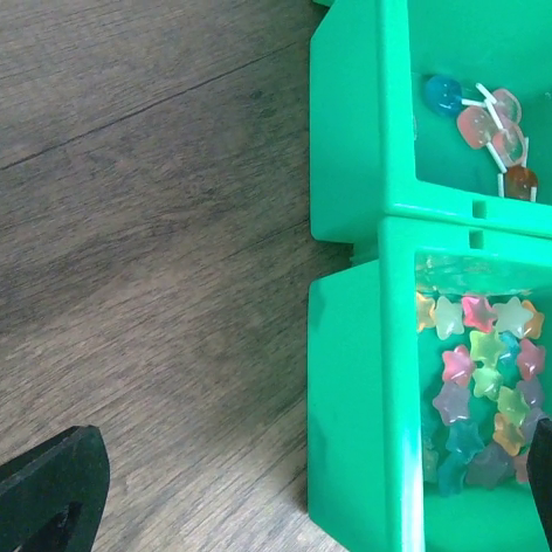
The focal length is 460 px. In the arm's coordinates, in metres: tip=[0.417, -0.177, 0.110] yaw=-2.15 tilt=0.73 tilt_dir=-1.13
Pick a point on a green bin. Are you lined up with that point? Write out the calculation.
Green bin: pixel (379, 166)
Going straight down, the gripper lands at: (215, 409)
Gap right in the picture: about 0.031 m
Gap up in the picture: about 0.077 m
Picture right, in the arm's axes = (cos(yaw), sin(yaw)) = (cos(-2.15), sin(-2.15)) = (-0.547, -0.837)
Picture up, in the arm's axes = (-sin(yaw), cos(yaw)) = (0.837, -0.547)
Move = gap right * picture right + gap up * picture up = 0.031 * (-0.547, -0.837) + 0.077 * (0.837, -0.547) = (0.047, -0.068) m
New position = tip + move = (0.417, -0.177) + (0.047, -0.068) = (0.464, -0.245) m
Distance to move = sqrt(0.047^2 + (-0.068)^2) = 0.083 m
Lined up (within 0.02 m)? 0.083 >= 0.02, so no
